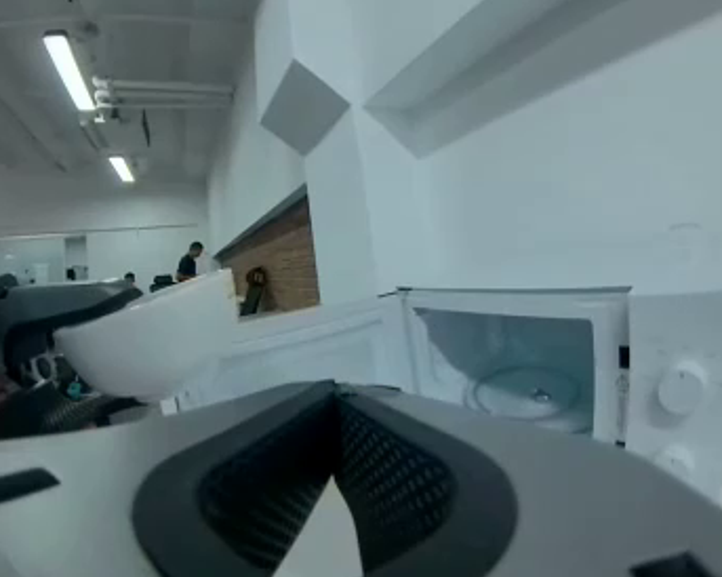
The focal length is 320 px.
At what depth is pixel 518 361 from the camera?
598 millimetres

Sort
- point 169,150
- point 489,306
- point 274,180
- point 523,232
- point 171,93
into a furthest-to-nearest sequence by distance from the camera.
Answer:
point 169,150, point 171,93, point 274,180, point 523,232, point 489,306

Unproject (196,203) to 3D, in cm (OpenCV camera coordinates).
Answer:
(-258.8, -128.4, 449.5)

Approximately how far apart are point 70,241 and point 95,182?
101.2 cm

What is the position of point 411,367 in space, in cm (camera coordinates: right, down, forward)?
(8.2, 12.9, 52.2)

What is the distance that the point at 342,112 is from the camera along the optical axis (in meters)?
0.763

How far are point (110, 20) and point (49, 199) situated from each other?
3.689 m

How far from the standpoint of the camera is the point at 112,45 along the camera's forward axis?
5.326 ft

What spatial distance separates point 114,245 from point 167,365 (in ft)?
17.476

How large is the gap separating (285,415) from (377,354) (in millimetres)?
414

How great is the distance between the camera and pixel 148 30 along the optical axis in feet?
5.265

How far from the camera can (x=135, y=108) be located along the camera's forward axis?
2.197m

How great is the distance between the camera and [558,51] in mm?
427

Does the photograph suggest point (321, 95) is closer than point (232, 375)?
No

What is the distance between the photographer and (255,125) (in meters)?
1.782

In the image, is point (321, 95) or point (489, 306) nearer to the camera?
point (489, 306)

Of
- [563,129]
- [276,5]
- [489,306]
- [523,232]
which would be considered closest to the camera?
[489,306]

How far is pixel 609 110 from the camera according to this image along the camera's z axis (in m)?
0.397

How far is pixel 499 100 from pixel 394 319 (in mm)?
494

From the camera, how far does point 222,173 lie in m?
3.118

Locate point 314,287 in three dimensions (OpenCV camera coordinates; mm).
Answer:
(-237, -2, 1634)

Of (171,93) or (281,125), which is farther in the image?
(171,93)

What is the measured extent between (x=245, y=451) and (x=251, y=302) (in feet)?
8.291
